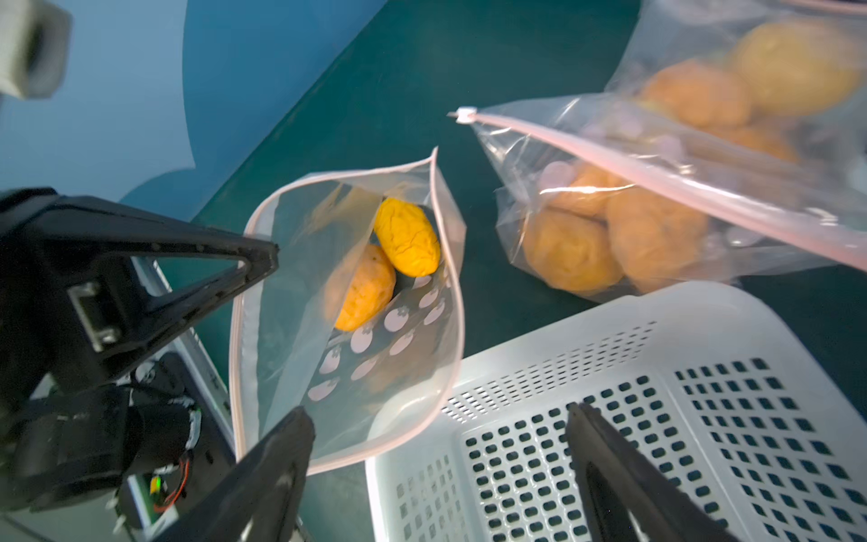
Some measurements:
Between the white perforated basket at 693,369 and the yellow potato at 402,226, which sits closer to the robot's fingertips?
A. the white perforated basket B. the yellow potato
B. the yellow potato
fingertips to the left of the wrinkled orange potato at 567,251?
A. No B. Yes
B. Yes
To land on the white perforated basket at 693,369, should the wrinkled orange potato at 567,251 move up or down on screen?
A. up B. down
B. down
